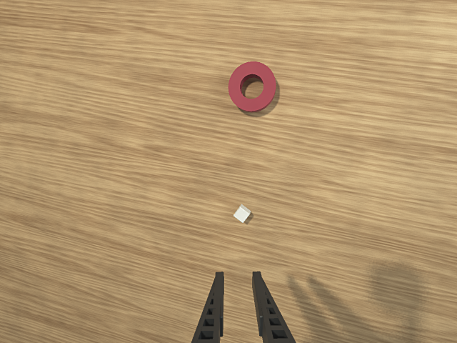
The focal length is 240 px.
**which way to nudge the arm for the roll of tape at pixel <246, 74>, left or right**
Right

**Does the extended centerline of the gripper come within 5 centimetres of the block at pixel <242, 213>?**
Yes

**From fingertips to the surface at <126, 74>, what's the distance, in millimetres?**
Roughly 344 millimetres

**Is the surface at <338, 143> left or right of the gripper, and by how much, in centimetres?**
14.5 centimetres to the right

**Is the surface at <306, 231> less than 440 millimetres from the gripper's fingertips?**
Yes

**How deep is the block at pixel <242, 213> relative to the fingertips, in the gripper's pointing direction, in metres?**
Roughly 0.173 metres

